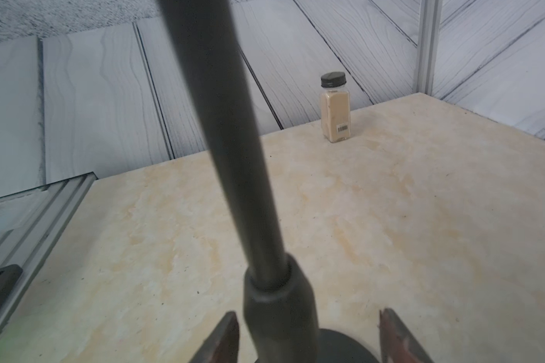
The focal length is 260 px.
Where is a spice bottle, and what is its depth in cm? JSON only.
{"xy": [334, 109], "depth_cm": 44.1}
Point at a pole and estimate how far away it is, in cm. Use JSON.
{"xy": [225, 120], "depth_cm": 4.8}
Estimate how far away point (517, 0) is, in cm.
41.8
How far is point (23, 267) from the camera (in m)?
0.31
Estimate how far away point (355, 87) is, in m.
0.58
